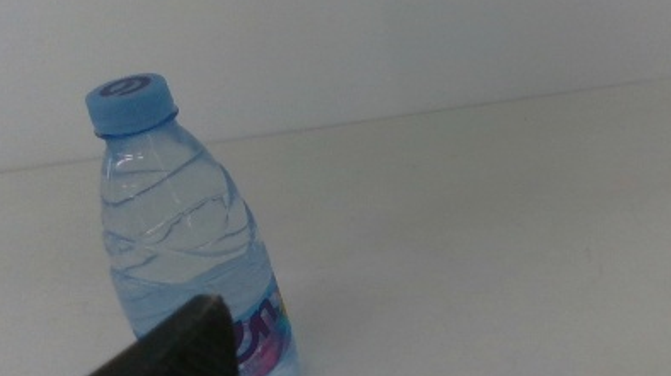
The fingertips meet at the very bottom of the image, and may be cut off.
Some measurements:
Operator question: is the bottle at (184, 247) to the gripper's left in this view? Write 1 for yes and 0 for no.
1

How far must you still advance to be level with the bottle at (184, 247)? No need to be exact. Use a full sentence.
Counting only the direction the gripper points, the bottle at (184, 247) is ahead of the jaw tips by 18 cm.

